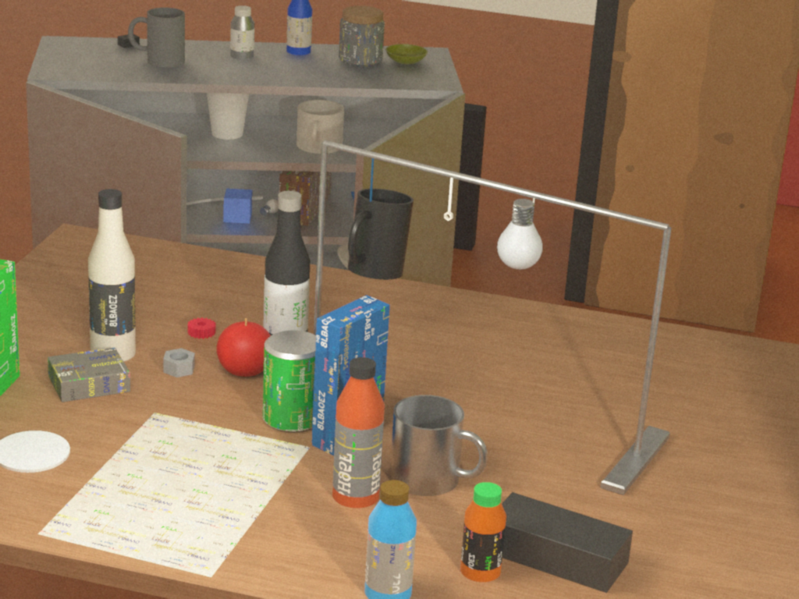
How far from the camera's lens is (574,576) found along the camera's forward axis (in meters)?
1.88

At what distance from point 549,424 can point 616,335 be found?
28.7cm

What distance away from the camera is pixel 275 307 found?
2267 mm

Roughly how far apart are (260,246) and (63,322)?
1.22 meters

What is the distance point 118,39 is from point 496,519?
176.3cm

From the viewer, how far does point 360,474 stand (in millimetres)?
1969

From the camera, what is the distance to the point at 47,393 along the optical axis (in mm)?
2189

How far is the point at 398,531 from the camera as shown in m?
1.78

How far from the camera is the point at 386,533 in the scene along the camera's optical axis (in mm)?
1783

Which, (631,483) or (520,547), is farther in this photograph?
(631,483)

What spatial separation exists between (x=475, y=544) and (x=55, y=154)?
1.54 m

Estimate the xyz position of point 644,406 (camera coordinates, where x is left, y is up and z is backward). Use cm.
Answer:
(-29.7, -13.0, -207.6)

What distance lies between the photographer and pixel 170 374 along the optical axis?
2250mm

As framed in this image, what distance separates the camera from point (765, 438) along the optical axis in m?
2.19

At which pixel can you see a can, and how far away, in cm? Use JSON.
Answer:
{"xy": [289, 381], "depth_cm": 209.9}

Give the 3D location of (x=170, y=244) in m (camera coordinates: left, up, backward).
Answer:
(0.351, 0.084, -2.623)

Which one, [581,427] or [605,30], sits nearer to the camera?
[581,427]

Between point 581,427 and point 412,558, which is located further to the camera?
point 581,427

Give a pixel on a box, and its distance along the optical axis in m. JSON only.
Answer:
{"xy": [88, 374], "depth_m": 2.178}
